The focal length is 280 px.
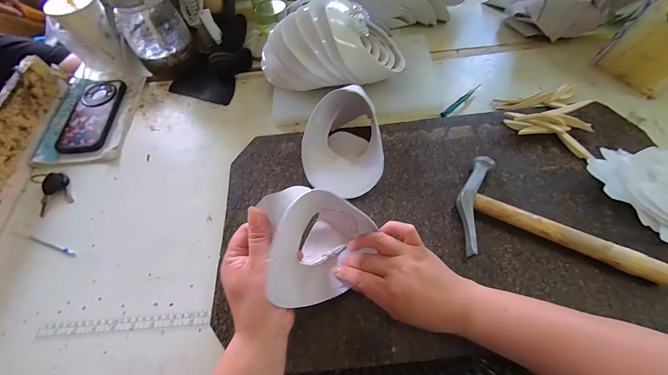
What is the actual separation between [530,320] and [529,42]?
0.55 metres

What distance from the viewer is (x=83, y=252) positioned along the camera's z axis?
0.41 metres

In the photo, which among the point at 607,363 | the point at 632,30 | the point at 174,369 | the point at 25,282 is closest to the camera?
the point at 607,363

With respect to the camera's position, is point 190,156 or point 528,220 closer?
point 528,220

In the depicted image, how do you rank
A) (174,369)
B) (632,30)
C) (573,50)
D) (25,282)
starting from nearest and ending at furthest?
(174,369) → (25,282) → (632,30) → (573,50)

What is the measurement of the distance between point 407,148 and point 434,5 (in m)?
0.34

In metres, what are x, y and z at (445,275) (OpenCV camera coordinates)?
(0.112, 0.089, 0.283)

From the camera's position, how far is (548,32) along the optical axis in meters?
0.53

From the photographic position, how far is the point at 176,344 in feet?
1.15

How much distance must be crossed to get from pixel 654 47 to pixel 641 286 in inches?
14.43

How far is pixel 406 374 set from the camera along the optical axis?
0.36m

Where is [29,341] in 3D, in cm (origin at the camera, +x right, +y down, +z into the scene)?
(-38.2, 19.4, 35.4)

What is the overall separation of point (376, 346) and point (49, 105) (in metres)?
0.69

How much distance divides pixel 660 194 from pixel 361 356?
41.6 centimetres

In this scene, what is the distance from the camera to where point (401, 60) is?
1.582 feet

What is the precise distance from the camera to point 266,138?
1.561 feet

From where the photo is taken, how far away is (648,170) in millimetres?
369

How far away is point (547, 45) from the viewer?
1.799 ft

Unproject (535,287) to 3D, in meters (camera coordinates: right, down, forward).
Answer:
(0.240, 0.119, 0.337)

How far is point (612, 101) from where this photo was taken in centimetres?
47.1

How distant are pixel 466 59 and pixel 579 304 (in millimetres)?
444

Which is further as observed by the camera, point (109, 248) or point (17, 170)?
point (17, 170)
